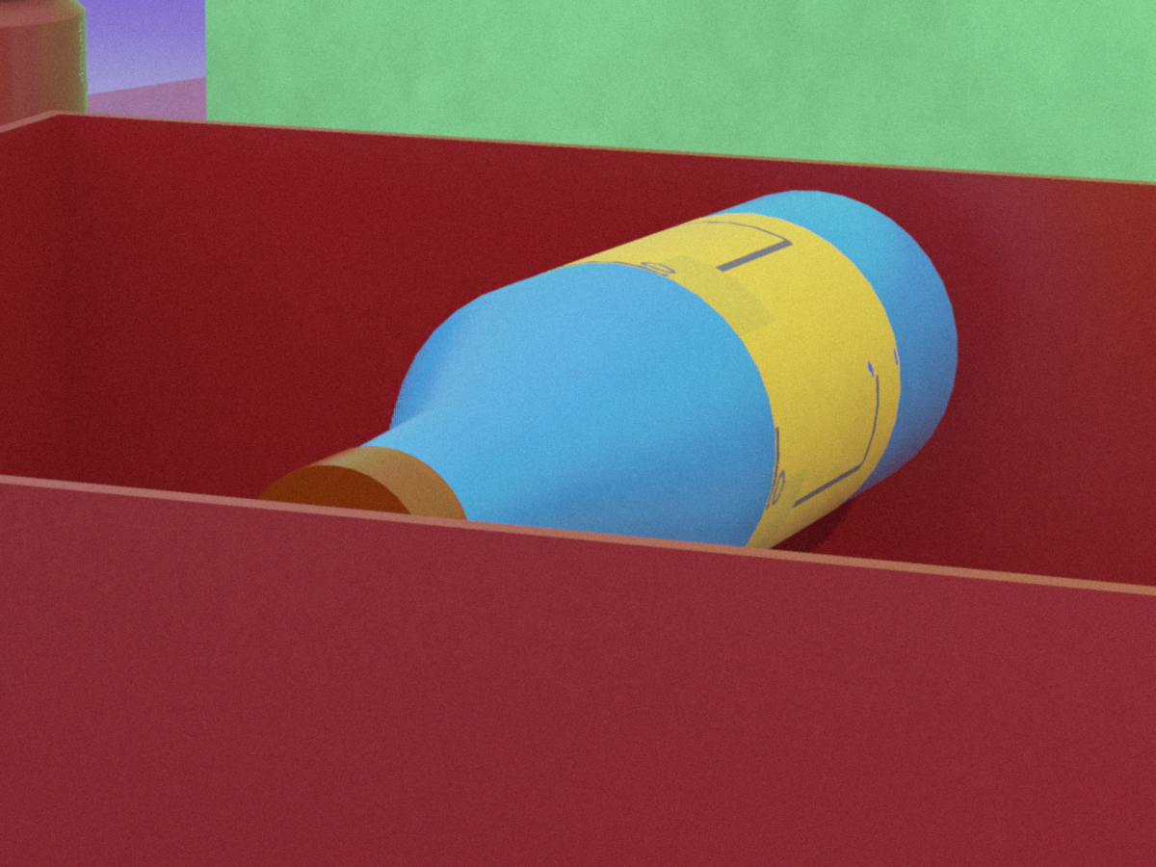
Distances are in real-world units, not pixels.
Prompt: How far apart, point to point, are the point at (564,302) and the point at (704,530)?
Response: I'd say 1.7in.

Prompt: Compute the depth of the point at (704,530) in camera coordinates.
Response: Maybe 27.0in.

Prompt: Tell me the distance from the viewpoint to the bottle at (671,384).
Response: Roughly 26.8in.

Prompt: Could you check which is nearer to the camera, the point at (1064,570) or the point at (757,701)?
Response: The point at (757,701) sits closer.

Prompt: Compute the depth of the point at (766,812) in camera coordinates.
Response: Depth: 21.6in.

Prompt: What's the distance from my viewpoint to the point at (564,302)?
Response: The point at (564,302) sits about 27.0in away.

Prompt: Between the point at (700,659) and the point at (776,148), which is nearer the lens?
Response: The point at (700,659) is closest.

